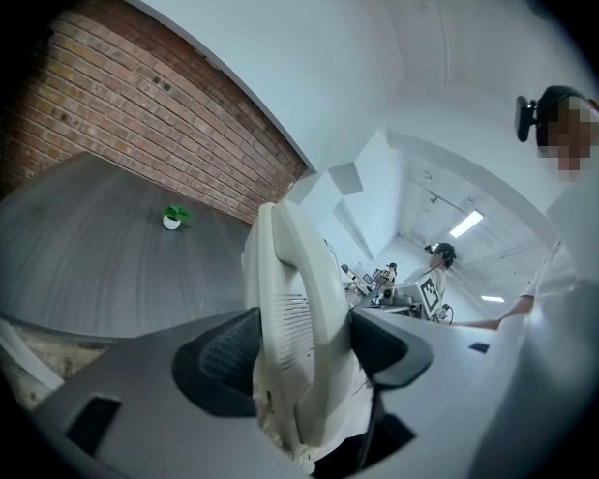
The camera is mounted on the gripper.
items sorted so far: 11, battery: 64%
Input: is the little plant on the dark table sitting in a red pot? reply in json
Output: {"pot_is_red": false, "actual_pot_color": "white"}
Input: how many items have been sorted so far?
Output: 11 items have been sorted so far.
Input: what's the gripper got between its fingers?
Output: a cream-colored plastic object with a handle
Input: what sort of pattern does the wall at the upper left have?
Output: rows of reddish-brown bricks
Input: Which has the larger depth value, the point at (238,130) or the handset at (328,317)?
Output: The point at (238,130).
